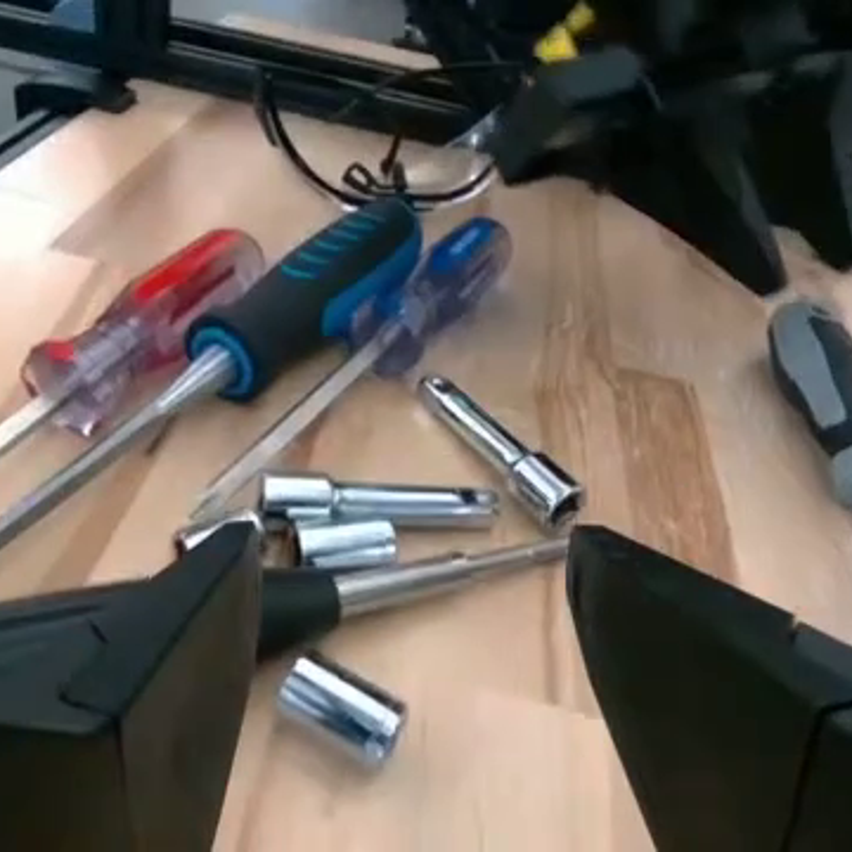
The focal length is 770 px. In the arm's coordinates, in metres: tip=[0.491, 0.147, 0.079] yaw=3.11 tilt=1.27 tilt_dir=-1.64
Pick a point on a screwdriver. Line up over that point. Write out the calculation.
Screwdriver: pixel (467, 259)
Going straight down, the gripper lands at: (345, 825)
Gap right in the picture ≈ 0.042 m
Gap up in the picture ≈ 0.205 m
Picture right, in the arm's axes = (cos(yaw), sin(yaw)) = (cos(3.11), sin(3.11)) = (-1.000, 0.032)
Picture up, in the arm's axes = (-sin(yaw), cos(yaw)) = (-0.032, -1.000)
Move = gap right * picture right + gap up * picture up = 0.042 * (-1.000, 0.032) + 0.205 * (-0.032, -1.000) = (-0.049, -0.204) m
Target = tip + move = (0.491, 0.147) + (-0.049, -0.204) = (0.442, -0.057) m
Distance to move = sqrt((-0.049)^2 + (-0.204)^2) = 0.210 m
Already lined up (within 0.02 m)? 0.210 >= 0.02, so no
